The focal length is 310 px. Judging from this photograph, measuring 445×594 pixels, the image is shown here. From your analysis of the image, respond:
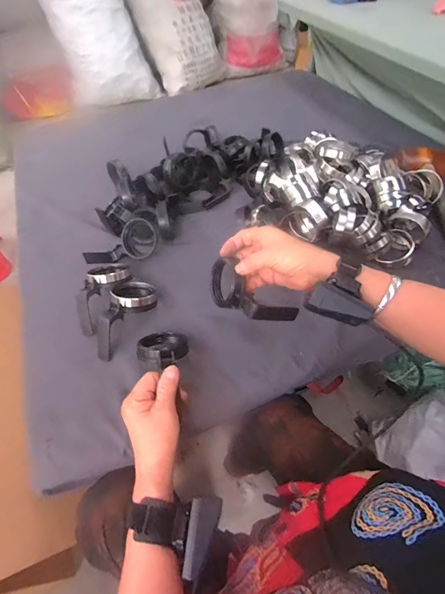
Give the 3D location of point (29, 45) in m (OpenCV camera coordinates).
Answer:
(-1.167, -1.520, 1.886)

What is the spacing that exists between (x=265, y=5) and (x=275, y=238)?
223.3cm

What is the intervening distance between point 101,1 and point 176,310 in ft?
6.756

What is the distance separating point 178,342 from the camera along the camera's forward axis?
0.449m

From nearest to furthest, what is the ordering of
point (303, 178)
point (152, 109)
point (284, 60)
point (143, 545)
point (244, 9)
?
point (143, 545)
point (303, 178)
point (152, 109)
point (244, 9)
point (284, 60)

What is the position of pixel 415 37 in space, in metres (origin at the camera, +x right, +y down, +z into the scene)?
(0.424, -0.568, 0.685)

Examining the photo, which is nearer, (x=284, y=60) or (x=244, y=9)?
(x=244, y=9)

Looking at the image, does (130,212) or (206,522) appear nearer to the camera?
(206,522)

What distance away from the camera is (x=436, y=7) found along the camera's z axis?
792 mm

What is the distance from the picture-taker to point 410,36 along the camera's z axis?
0.694 metres

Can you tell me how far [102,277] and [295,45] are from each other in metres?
2.371

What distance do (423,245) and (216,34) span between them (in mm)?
2308

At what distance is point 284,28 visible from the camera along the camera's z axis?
2.010m

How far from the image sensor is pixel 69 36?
166.6cm

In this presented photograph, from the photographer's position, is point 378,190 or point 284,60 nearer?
point 378,190

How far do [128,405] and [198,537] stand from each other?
0.150 meters

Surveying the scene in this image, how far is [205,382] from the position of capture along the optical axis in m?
0.453

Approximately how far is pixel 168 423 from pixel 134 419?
3.8 cm

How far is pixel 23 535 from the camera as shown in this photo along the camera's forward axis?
47.9cm

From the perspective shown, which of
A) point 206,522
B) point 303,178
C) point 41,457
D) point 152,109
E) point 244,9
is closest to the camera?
point 206,522

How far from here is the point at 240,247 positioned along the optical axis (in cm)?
42.5

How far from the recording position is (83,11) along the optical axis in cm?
164.3

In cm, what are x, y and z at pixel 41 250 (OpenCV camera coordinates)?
(-33.6, -8.7, 57.9)
